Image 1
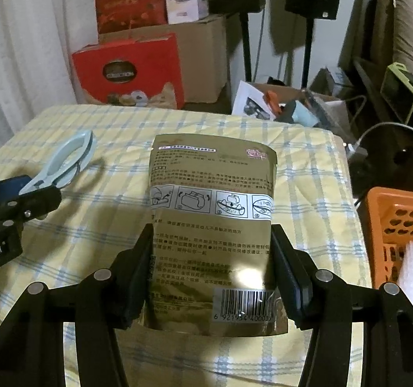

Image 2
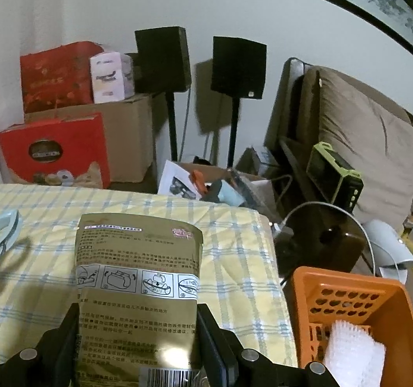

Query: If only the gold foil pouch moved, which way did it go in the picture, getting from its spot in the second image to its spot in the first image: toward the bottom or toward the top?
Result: toward the top
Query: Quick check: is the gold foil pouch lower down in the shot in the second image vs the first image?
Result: yes
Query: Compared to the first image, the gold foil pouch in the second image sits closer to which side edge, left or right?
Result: left
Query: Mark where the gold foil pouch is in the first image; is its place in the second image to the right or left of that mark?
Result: left
